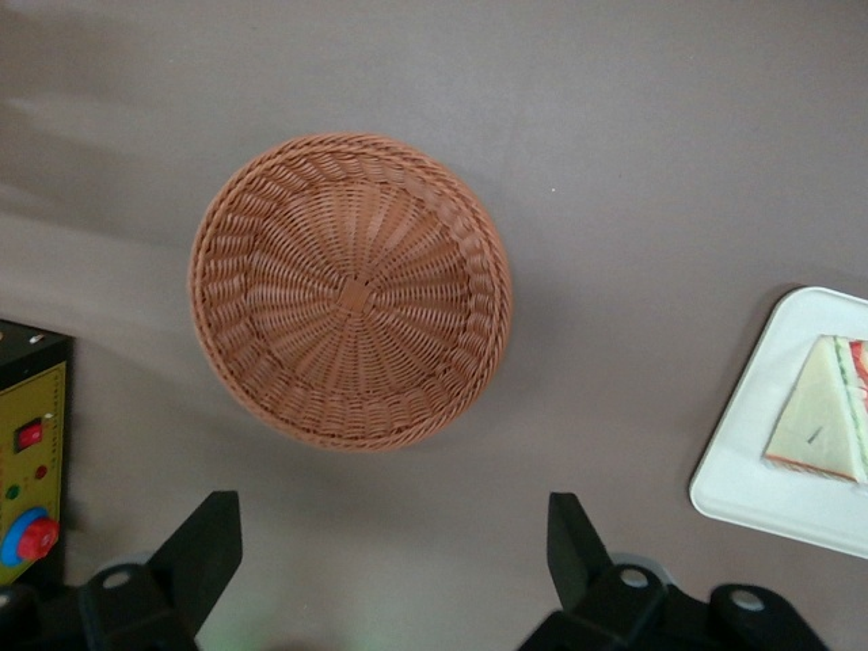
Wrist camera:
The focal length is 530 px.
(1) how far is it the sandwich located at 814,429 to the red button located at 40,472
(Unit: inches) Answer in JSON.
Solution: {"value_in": 30.4}
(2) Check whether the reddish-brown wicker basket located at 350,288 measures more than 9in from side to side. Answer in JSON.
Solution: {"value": true}
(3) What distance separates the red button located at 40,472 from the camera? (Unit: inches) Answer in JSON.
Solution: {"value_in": 21.4}
